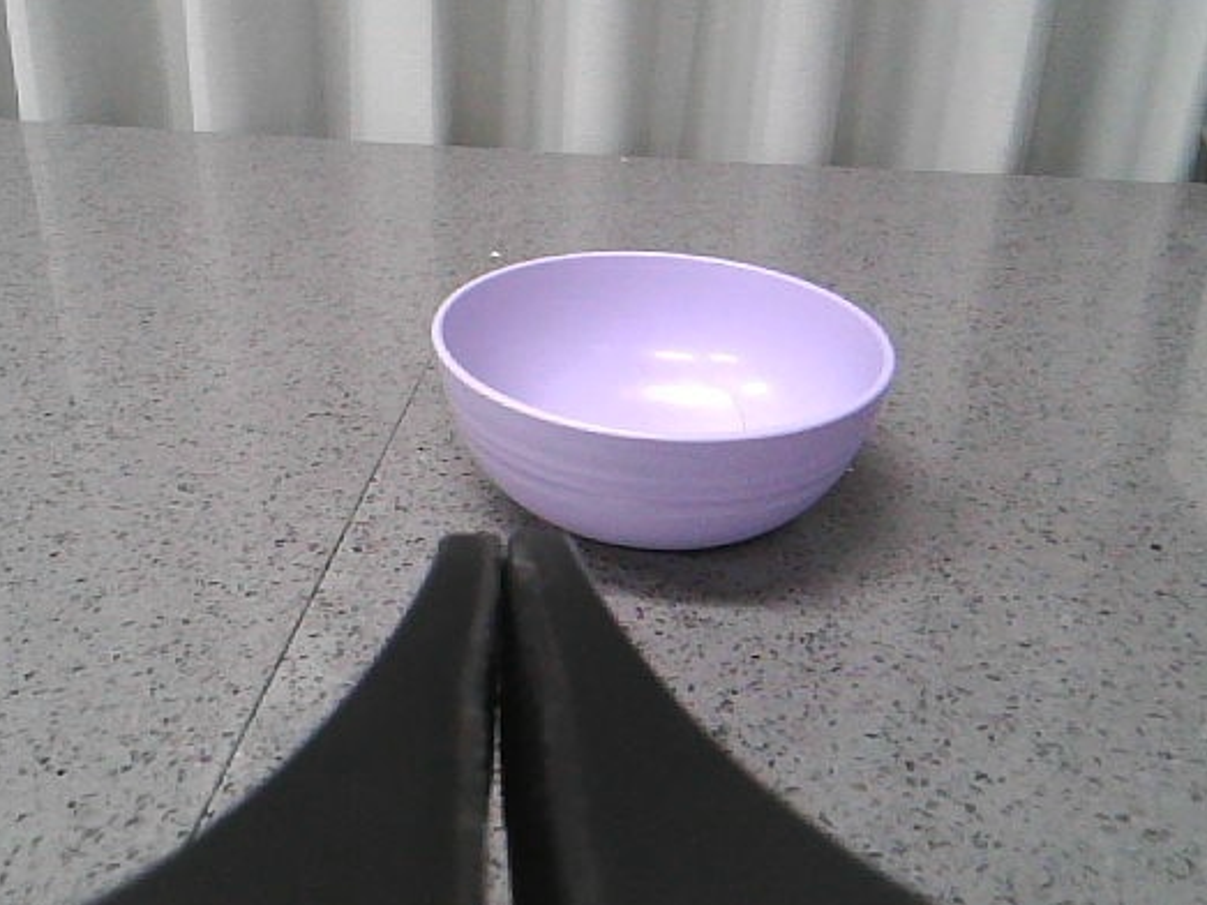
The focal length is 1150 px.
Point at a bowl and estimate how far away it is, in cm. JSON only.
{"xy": [658, 400], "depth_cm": 38.7}
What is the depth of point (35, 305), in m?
0.500
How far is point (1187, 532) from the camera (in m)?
0.350
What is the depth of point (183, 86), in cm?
80.4
